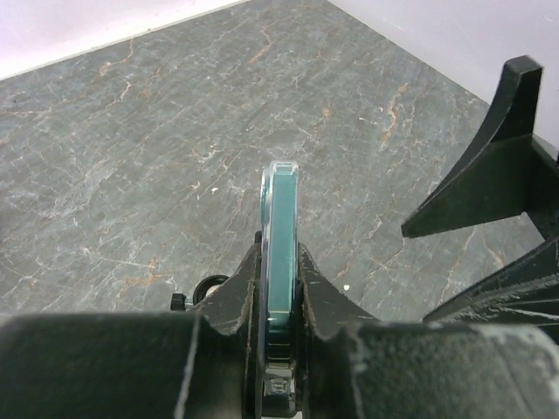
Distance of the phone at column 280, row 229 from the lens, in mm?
approximately 108 millimetres

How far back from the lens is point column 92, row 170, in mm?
approximately 432 millimetres

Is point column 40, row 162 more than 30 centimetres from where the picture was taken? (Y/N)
Y

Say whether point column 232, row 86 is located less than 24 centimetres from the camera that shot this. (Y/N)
N

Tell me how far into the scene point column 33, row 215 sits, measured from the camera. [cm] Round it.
approximately 39 centimetres

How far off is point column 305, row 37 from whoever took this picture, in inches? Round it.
approximately 26 inches

